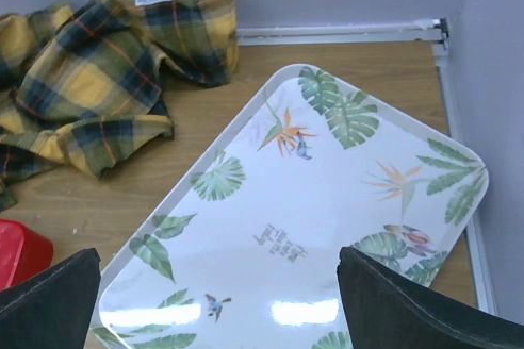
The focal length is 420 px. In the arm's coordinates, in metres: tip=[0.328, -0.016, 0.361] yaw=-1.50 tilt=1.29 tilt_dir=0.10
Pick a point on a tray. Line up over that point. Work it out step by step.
Tray: at (220, 308)
Spot straight below the gripper: (257, 345)
Error right in the image ≈ -0.041 m
Error up in the image ≈ 0.041 m
Image right, in the arm's axes = (cos(yaw), sin(yaw)) = (cos(-1.50), sin(-1.50)) = (0.071, -0.997)
Image up, in the arm's axes = (-sin(yaw), cos(yaw)) = (0.997, 0.071)
Move = error right · image right + error up · image up = -0.041 · (0.071, -0.997) + 0.041 · (0.997, 0.071) = (0.038, 0.044) m
New position = tip + move = (0.328, -0.016) + (0.038, 0.044) = (0.366, 0.028) m
Distance to move = √(0.038² + 0.044²) = 0.058 m
Lined up before moving (within 0.02 m)? 0.058 ≥ 0.02, so no
